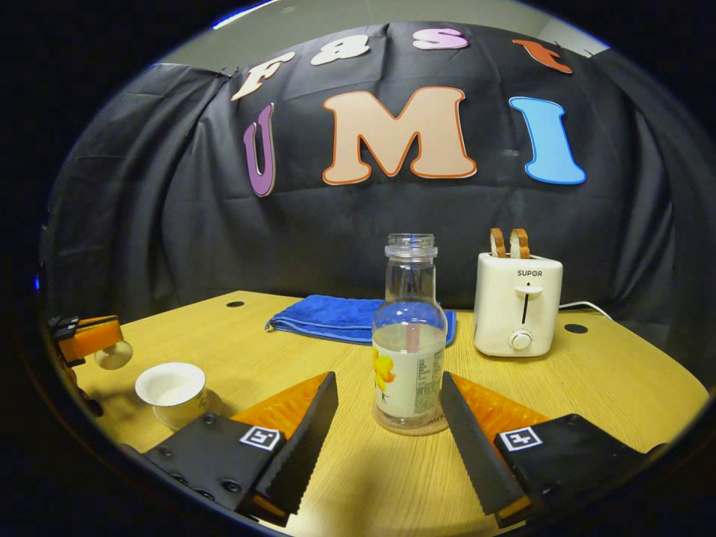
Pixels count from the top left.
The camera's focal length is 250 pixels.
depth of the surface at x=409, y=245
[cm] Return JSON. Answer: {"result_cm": 15.6}
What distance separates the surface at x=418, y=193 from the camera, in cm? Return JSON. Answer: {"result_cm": 49.3}
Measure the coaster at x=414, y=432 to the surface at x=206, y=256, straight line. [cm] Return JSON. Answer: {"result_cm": 92.3}
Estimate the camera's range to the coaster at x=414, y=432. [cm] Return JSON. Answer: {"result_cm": 16.1}
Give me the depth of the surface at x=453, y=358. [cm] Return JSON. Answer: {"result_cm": 30.5}
